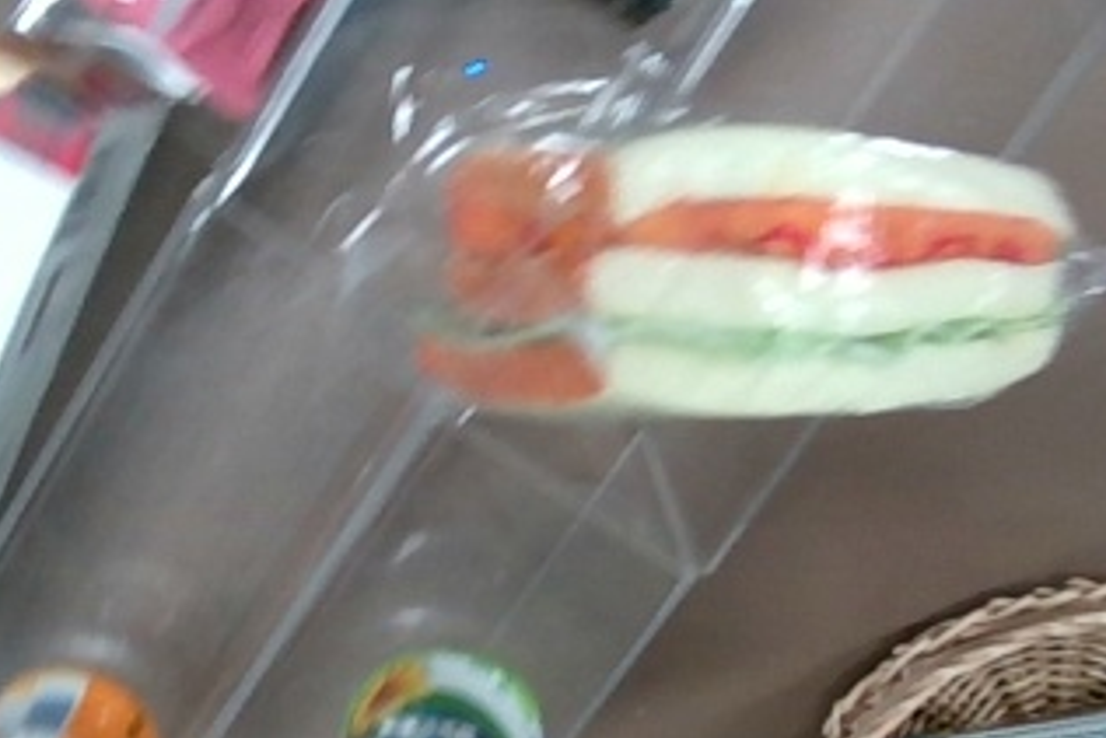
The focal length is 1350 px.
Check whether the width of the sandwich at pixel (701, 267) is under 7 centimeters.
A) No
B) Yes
B)
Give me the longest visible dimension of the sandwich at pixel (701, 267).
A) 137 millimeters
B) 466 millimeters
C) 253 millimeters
A)
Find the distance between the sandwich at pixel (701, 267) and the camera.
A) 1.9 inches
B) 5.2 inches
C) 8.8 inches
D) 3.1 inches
C)
